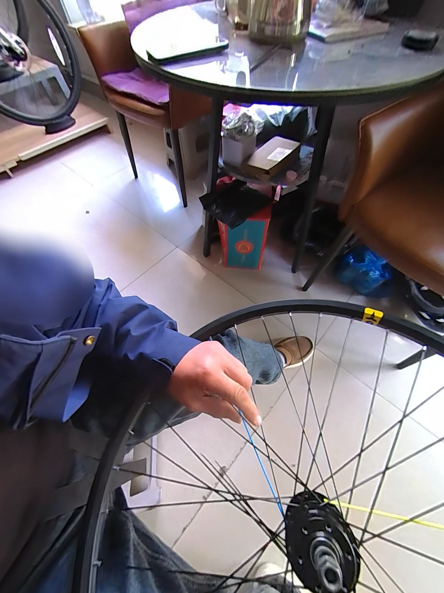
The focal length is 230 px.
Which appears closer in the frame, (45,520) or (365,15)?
(45,520)

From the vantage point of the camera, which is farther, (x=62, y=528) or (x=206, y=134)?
(x=206, y=134)

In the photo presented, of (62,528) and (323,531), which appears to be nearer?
(323,531)

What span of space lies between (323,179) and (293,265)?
0.383 meters

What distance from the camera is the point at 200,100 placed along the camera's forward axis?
70.0 centimetres

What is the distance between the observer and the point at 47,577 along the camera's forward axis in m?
0.299

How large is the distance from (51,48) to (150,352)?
222.2cm

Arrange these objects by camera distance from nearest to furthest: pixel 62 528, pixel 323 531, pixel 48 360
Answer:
pixel 48 360 → pixel 323 531 → pixel 62 528

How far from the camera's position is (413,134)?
1.903ft

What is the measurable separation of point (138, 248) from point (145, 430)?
1.041 metres

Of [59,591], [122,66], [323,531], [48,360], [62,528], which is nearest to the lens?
[48,360]

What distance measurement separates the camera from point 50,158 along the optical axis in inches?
58.16

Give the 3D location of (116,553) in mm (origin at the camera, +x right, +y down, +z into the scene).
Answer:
(-149, 364, 327)

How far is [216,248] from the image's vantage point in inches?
44.25

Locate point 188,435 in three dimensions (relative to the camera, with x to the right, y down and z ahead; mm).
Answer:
(-110, 456, 752)

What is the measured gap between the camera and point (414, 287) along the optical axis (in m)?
0.835

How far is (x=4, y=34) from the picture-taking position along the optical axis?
113.5cm

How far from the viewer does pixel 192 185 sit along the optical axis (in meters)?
1.416

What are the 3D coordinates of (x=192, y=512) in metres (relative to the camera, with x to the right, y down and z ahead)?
(-0.084, 0.615, 0.655)

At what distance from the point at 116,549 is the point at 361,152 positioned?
866 mm

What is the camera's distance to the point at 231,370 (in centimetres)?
29.5

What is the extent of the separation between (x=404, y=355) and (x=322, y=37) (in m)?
0.911

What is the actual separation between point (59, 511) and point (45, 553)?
62 millimetres
